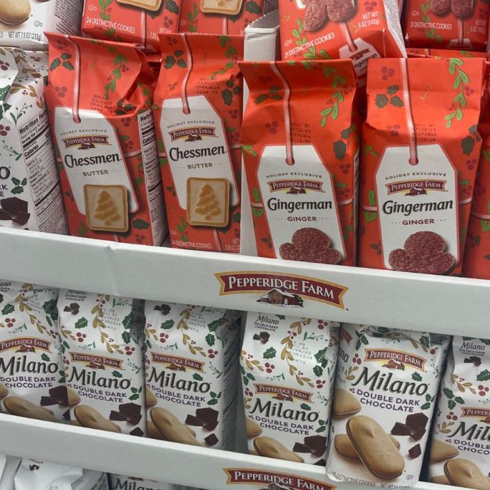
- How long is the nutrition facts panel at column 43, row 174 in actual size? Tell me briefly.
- I'd put the nutrition facts panel at column 43, row 174 at 4.2 in.
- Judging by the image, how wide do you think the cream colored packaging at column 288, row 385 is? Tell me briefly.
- My estimate is 3.4 in.
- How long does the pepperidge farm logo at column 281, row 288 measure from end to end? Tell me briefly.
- Probably 4.5 in.
